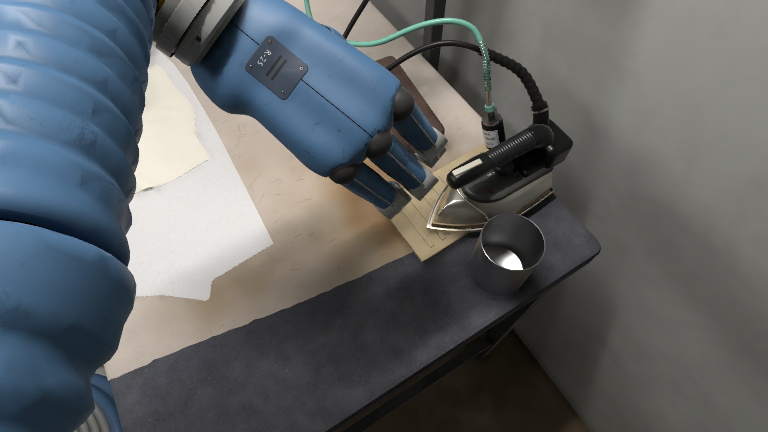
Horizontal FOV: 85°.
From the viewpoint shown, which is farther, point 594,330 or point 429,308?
point 594,330

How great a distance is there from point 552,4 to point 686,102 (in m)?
0.244

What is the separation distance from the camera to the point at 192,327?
0.607m

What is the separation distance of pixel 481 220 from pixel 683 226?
0.968ft

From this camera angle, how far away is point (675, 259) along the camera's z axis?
2.192ft

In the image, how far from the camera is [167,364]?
584 mm

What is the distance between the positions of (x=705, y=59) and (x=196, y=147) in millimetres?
765

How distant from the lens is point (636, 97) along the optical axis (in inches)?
23.35

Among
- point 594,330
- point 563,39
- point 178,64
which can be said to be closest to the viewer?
point 563,39

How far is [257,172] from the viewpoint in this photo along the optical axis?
2.418 ft

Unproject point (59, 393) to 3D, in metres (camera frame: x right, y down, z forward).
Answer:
(-0.095, 0.052, 0.124)

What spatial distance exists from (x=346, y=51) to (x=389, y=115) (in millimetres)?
60

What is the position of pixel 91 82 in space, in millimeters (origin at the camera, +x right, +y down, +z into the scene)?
(-126, -57, 182)

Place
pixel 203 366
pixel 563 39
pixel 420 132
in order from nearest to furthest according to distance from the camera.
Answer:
pixel 420 132 → pixel 203 366 → pixel 563 39

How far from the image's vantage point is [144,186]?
2.359 feet

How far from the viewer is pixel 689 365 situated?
75.3 centimetres

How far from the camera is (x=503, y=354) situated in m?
1.350

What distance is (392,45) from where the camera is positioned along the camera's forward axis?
88.8 centimetres

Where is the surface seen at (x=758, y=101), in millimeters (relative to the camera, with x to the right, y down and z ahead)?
(412, -126, 465)

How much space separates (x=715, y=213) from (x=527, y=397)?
35.69 inches

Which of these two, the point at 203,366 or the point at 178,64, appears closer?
the point at 203,366

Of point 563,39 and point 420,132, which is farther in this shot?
point 563,39
